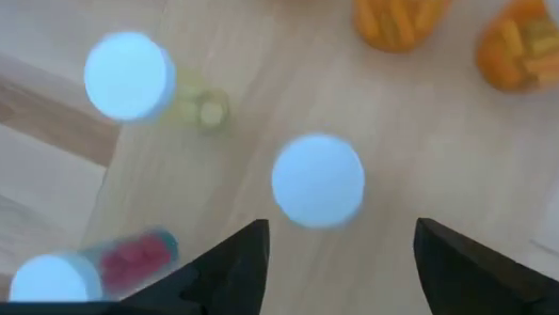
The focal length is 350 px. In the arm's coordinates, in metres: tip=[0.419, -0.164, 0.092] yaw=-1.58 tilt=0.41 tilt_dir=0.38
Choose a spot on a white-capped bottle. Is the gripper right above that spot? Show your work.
White-capped bottle: pixel (318, 180)
Where the gripper would land: (351, 216)
Error right in the image: about -0.006 m
Error up in the image: about 0.016 m
Image right, in the arm's axes = (cos(yaw), sin(yaw)) = (cos(-1.58), sin(-1.58)) = (-0.009, -1.000)
Image up, in the arm's axes = (-sin(yaw), cos(yaw)) = (1.000, -0.009)
Move = error right * image right + error up * image up = -0.006 * (-0.009, -1.000) + 0.016 * (1.000, -0.009) = (0.016, 0.006) m
Target = tip + move = (0.419, -0.164) + (0.016, 0.006) = (0.435, -0.158) m
Distance to move = sqrt(0.016^2 + 0.006^2) = 0.017 m
Lined up (within 0.02 m)? 0.017 < 0.02, so yes
